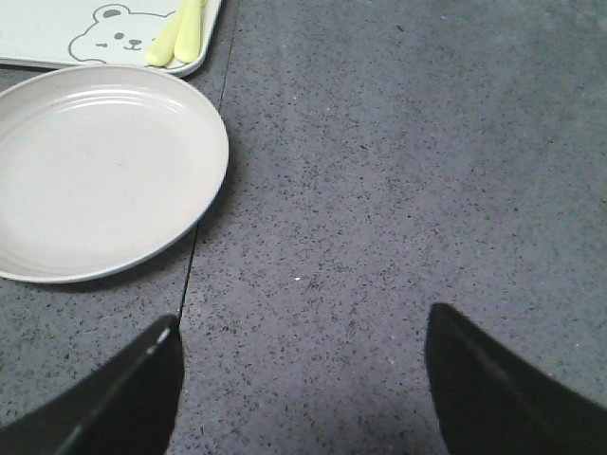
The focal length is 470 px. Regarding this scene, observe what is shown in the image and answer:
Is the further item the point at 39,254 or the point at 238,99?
the point at 238,99

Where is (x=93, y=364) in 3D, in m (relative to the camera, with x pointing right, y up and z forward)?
(-0.120, -0.086, 0.273)

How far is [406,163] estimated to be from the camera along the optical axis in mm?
376

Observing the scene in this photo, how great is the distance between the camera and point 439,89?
1.415 ft

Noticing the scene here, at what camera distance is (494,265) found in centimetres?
32.5

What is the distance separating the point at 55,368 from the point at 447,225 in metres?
0.271

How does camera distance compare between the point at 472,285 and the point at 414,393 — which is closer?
the point at 414,393

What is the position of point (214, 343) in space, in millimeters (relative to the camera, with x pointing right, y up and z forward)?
(-52, -77, 283)

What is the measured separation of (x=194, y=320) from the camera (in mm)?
291

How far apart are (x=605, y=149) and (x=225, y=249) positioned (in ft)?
1.077

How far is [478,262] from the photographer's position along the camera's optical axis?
0.326 metres

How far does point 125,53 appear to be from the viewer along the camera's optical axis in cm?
43.6

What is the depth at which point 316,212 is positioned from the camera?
1.125 ft

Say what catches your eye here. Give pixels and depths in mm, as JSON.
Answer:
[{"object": "white tray", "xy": [57, 27], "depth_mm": 451}, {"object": "off-white plate", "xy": [94, 170], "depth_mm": 355}]

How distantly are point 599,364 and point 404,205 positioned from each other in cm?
15.8

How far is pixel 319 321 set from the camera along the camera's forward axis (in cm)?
29.4

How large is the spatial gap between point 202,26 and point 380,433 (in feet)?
1.258

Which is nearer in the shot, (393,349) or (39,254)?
(393,349)
